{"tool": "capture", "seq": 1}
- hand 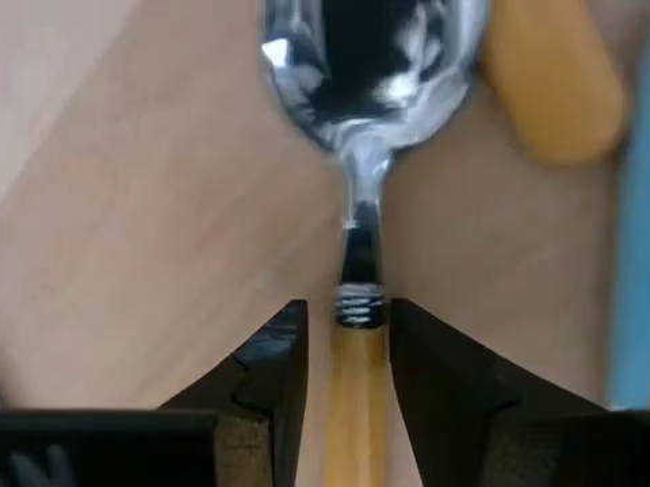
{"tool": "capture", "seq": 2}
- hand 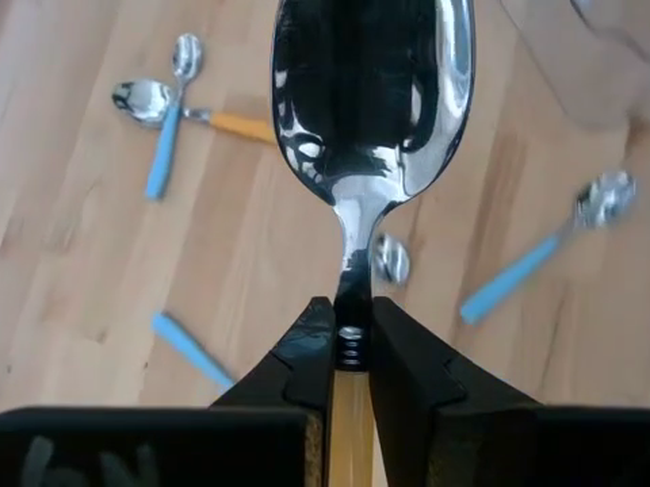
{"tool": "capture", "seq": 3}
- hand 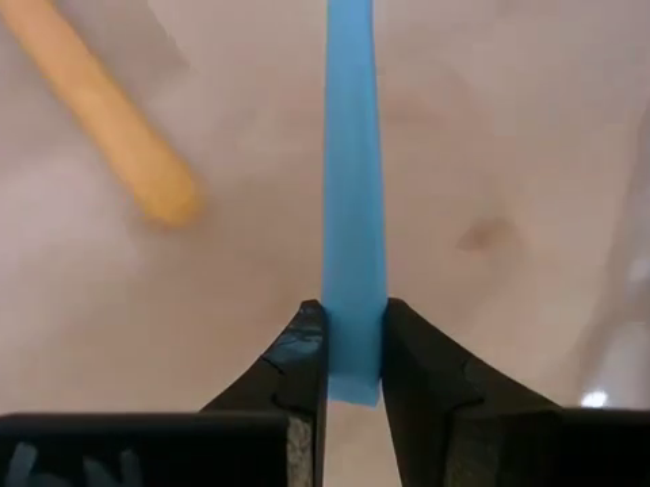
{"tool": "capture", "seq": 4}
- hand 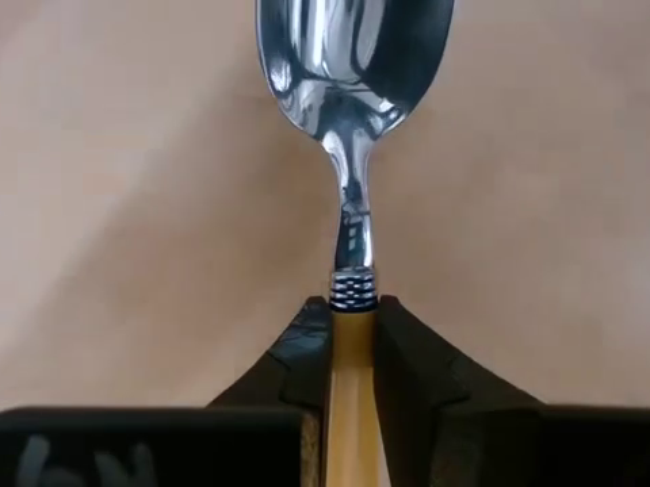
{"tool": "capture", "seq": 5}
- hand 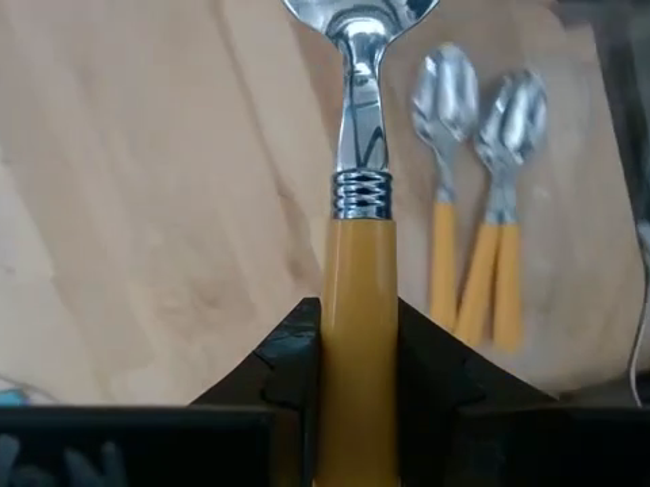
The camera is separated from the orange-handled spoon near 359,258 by 0.087 meters.
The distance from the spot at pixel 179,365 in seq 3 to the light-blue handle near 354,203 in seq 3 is 0.092 meters.
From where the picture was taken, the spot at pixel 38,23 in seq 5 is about 0.301 meters away.
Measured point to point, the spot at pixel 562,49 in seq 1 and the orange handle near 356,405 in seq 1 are 0.084 meters apart.
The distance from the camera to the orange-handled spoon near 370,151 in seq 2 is 0.098 meters.
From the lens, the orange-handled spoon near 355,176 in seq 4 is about 0.102 meters away.
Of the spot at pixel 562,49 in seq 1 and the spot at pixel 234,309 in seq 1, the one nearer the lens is the spot at pixel 562,49 in seq 1.
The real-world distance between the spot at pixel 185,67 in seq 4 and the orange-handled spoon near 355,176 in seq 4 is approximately 0.053 meters.
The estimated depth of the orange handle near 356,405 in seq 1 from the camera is 0.101 meters.
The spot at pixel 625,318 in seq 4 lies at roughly 0.140 meters from the camera.
